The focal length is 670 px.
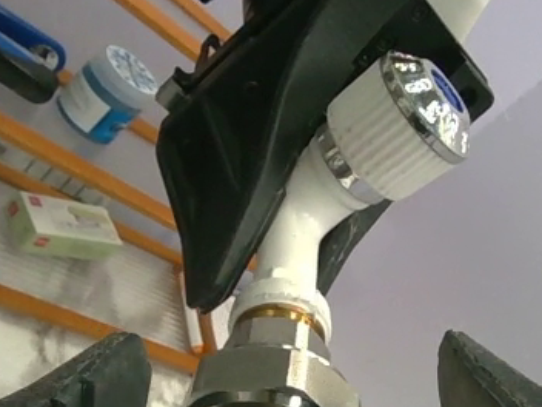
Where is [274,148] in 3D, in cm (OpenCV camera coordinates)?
(0.2, -1.6, 20.5)

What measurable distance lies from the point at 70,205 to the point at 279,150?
0.569 meters

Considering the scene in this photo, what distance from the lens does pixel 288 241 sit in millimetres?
194

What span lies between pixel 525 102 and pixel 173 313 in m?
0.552

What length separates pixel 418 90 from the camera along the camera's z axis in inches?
7.26

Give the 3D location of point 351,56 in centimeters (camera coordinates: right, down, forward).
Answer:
(2.6, -4.6, 21.5)

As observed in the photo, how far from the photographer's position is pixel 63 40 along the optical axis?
2.359 feet

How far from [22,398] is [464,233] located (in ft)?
2.718

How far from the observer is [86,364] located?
119mm

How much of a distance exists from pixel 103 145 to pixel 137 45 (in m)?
0.136

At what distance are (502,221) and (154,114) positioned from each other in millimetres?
451

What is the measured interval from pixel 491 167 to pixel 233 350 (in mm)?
815

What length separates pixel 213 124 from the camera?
0.750 feet

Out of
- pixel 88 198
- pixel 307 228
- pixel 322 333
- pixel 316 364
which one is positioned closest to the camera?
pixel 316 364

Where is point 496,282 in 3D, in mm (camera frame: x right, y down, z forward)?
(280, 98, 807)

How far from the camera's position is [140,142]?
0.726 metres

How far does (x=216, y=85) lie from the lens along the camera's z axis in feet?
0.770

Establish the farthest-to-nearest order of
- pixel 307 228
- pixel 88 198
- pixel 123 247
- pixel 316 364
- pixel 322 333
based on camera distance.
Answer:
pixel 123 247
pixel 88 198
pixel 307 228
pixel 322 333
pixel 316 364

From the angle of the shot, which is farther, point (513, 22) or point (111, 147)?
point (513, 22)

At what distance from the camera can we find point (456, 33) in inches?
9.66

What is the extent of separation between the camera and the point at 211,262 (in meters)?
0.198

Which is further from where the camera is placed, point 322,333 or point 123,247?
point 123,247

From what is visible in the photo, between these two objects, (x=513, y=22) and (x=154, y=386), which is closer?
(x=154, y=386)
